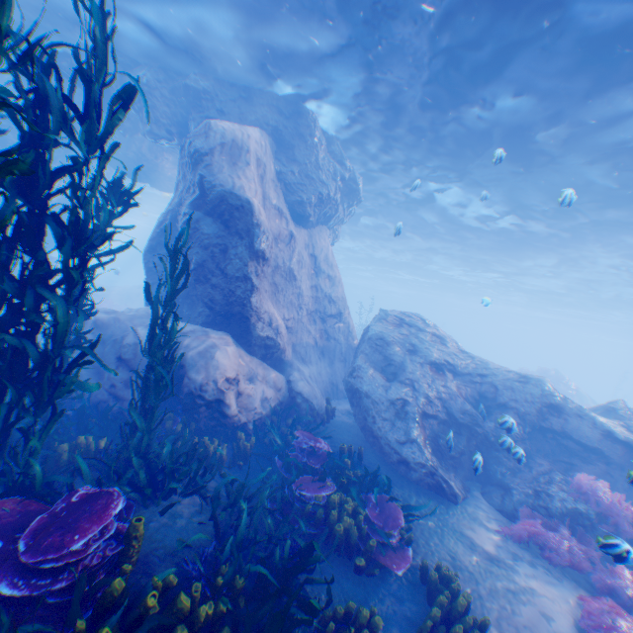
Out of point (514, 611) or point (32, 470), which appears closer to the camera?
point (32, 470)

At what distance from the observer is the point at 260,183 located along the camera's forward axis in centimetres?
1117

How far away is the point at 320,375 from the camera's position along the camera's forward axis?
492 inches

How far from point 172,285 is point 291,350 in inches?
251

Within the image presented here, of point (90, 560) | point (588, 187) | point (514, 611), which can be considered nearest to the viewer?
point (90, 560)

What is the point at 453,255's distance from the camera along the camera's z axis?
29.8 metres

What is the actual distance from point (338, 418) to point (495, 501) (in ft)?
15.5

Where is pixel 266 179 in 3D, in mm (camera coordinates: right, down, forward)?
(-1837, -5038, 11641)

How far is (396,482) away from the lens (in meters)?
7.92

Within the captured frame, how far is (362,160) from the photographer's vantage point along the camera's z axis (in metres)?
16.4

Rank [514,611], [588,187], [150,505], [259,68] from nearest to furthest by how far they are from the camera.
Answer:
[150,505] < [514,611] < [259,68] < [588,187]

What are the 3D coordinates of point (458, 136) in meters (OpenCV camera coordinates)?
(5.65, -7.15, 12.61)

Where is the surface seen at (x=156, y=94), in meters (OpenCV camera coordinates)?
(-6.45, -8.97, 12.78)

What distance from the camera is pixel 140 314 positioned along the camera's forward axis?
10.7 meters

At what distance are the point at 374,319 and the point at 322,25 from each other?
970 centimetres

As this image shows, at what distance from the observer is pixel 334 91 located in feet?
38.7

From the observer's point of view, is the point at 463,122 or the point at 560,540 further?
the point at 463,122

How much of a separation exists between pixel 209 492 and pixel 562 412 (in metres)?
10.7

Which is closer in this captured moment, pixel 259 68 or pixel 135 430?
pixel 135 430

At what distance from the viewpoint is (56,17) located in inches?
457

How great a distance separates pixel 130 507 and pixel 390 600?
14.4 ft

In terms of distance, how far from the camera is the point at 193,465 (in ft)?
18.7

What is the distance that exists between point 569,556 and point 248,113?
16605 millimetres
